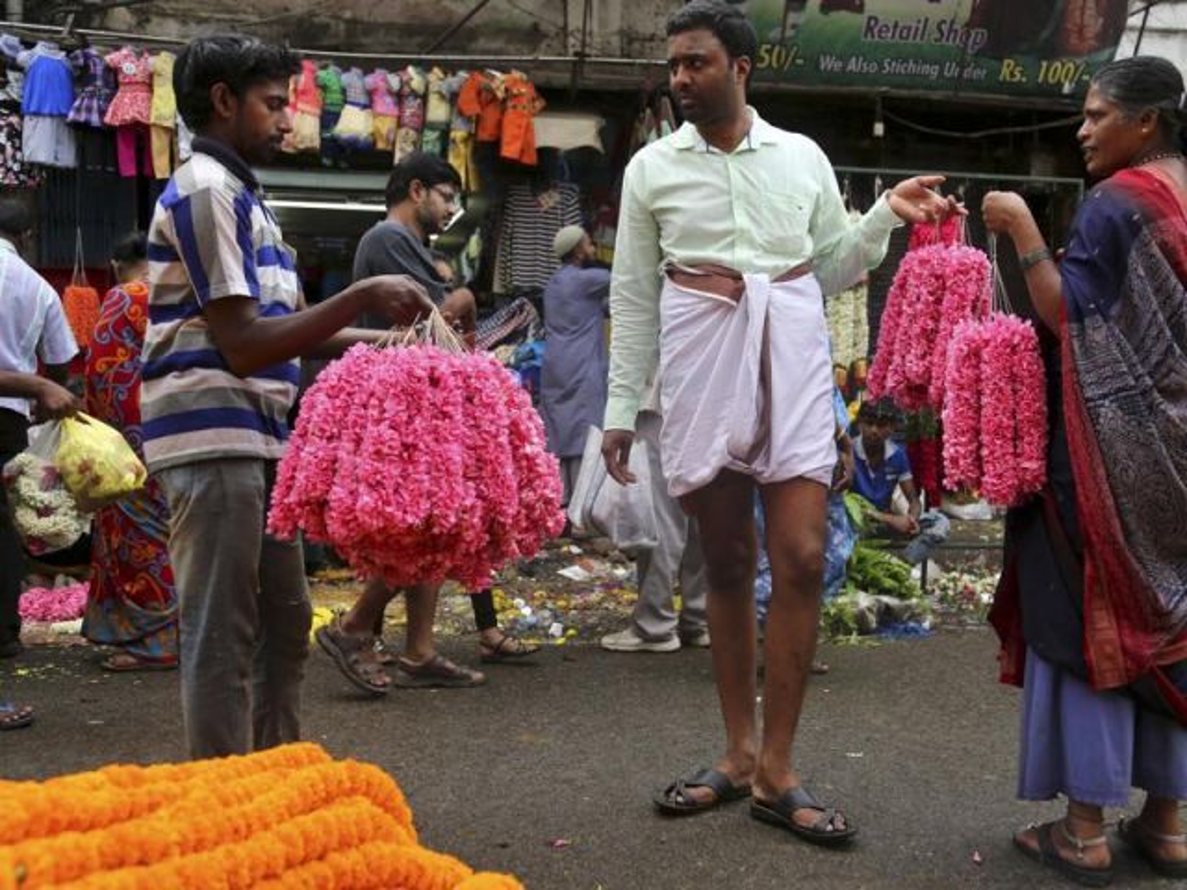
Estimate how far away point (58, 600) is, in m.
7.727
